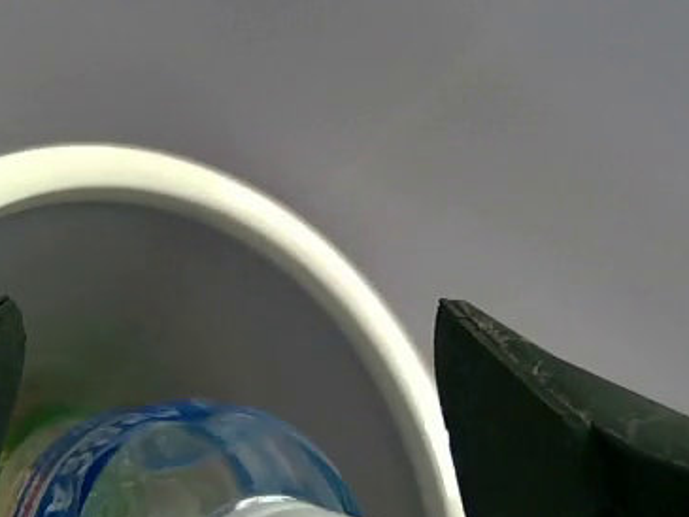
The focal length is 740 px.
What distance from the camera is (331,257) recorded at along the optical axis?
32.3 cm

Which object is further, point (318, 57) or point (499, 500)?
point (318, 57)

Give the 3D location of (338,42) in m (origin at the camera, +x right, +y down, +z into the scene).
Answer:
(-0.003, -0.088, 0.301)

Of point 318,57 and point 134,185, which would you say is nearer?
point 134,185

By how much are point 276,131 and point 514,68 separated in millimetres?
104

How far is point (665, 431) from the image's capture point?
0.09 m

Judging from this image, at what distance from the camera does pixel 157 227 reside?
0.30 m

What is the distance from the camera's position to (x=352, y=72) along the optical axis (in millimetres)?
311

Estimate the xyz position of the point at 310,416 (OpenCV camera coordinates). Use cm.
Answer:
(-1.7, 7.3, 34.9)

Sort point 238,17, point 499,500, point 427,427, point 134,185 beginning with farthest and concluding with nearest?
point 427,427
point 238,17
point 134,185
point 499,500

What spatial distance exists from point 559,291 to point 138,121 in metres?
0.23

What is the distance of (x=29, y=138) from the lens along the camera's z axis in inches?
13.15

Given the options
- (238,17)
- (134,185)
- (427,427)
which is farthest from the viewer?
(427,427)

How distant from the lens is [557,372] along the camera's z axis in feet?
0.35

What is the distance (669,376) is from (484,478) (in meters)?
0.38

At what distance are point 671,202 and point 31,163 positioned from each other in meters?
0.28

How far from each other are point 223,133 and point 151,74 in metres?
0.04

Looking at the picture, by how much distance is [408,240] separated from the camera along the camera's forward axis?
38.2 centimetres

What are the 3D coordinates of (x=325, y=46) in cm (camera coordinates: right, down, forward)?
(-0.8, -8.7, 30.2)

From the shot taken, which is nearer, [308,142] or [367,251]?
[308,142]

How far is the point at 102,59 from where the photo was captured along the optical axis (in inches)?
11.97

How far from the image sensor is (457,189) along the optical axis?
0.36 meters
